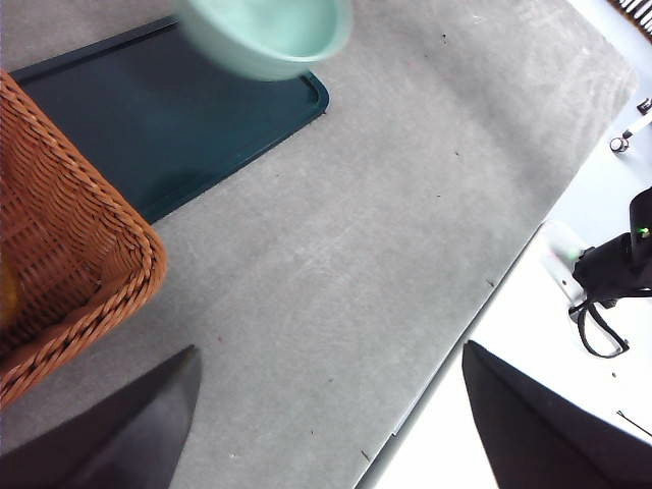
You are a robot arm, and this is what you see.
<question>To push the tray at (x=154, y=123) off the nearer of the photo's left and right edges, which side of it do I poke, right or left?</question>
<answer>right</answer>
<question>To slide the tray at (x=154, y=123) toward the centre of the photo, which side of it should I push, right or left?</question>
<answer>left</answer>
